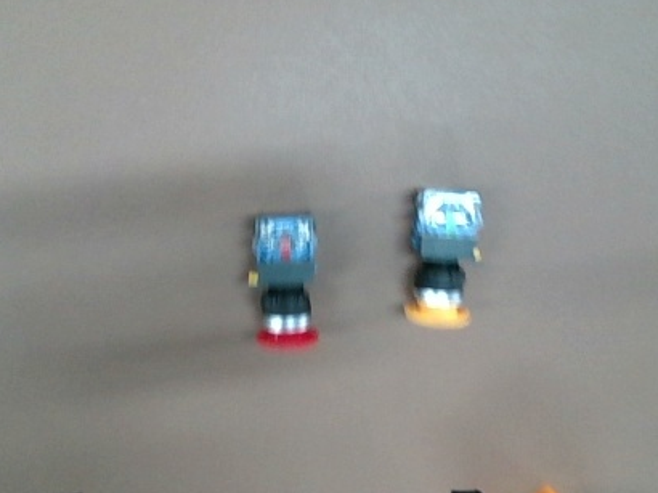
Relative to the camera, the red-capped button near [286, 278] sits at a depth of 35.4 cm.
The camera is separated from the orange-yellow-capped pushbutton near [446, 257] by 35.7 cm.
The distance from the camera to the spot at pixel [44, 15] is 34.3 cm.
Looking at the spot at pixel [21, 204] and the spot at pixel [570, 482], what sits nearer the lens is the spot at pixel [21, 204].
